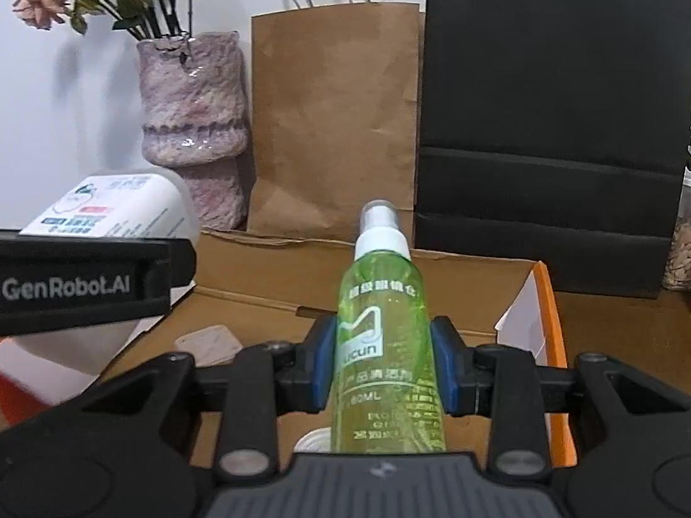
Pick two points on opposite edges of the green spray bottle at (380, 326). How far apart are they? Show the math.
True size: about 2.7 cm
Edges: (338, 326), (429, 326)
Size in pixels = 429 - 338 = 91 px
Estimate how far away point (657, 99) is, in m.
0.36
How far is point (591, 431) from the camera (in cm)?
7.1
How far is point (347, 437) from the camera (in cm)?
10.3
